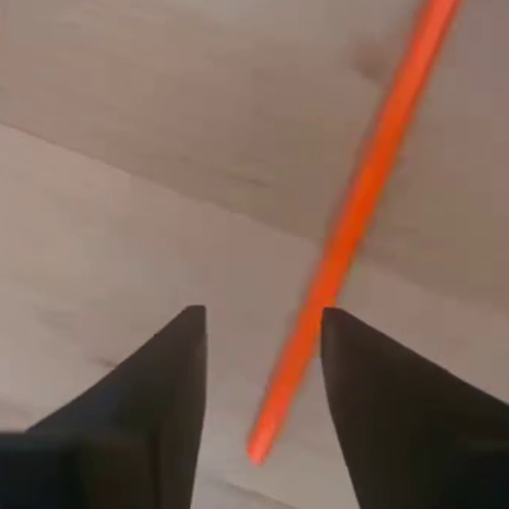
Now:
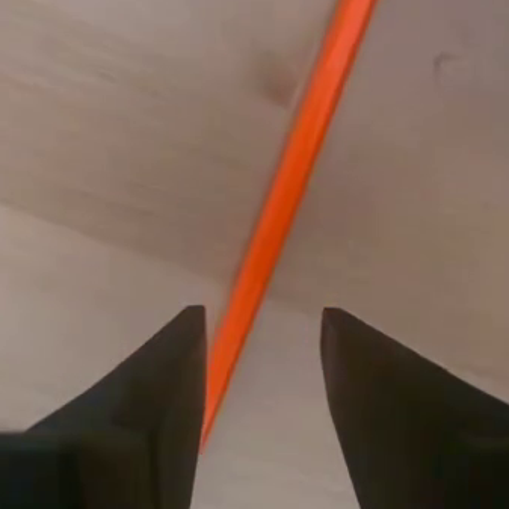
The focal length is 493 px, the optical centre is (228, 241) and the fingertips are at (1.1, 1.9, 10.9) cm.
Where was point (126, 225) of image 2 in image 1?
[232, 192]
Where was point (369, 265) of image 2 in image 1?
[456, 231]
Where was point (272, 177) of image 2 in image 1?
[365, 149]
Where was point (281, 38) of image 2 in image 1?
[377, 25]
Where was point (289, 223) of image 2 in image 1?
[380, 191]
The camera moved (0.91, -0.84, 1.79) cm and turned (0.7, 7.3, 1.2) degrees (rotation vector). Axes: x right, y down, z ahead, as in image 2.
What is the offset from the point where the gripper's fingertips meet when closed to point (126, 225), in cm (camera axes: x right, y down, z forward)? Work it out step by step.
In image 1: (232, 192)
Lens distortion: small
Corrected for the turn = (232, 192) rotated by (-0.7, -7.3, -1.2) degrees = (168, 198)
Parallax in x = 168 - 126 = 42 px
Pixels from centre = 168 - 228 = -60 px
Depth = (focal length · move right - pixels from centre · move ahead) / parallax = (493 · 0.91 - (-60) · 1.79) / 42 = (448.63 - (-107.4)) / 42 = 556.03 / 42 = 13.2 cm
Right of the camera = (x - centre x) · depth / focal length = (126 - 228) · 13.2 / 493 = -2.7 cm
Down from the camera = (y - centre y) · depth / focal length = (225 - 241) · 13.2 / 493 = -0.4 cm
From the fingertips = (right, down, depth) - fingertips = (-2.7, -0.4, 13.2) - (1.1, 1.9, 10.9) = (-3.8, -2.3, 2.3) cm
Would closing now pinch that exact spot? no
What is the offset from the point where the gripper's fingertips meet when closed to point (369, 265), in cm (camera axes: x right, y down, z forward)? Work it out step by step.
In image 1: (456, 231)
Lens distortion: small
Corrected for the turn = (456, 231) rotated by (-0.7, -7.3, -1.2) degrees = (383, 233)
Parallax in y = 233 - 265 = -32 px
Pixels from centre = 233 - 241 = -8 px
Depth = (focal length · move down - pixels from centre · move ahead) / parallax = (493 · (-0.84) - (-8) · 1.79) / (-32) = (-414.12 - (-14.32)) / (-32) = -399.8 / (-32) = 12.5 cm
Right of the camera = (x - centre x) · depth / focal length = (369 - 228) · 12.5 / 493 = 3.6 cm
Down from the camera = (y - centre y) · depth / focal length = (265 - 241) · 12.5 / 493 = 0.6 cm
From the fingertips = (right, down, depth) - fingertips = (3.6, 0.6, 12.5) - (1.1, 1.9, 10.9) = (2.5, -1.3, 1.6) cm
Would closing now pinch that exact spot? no
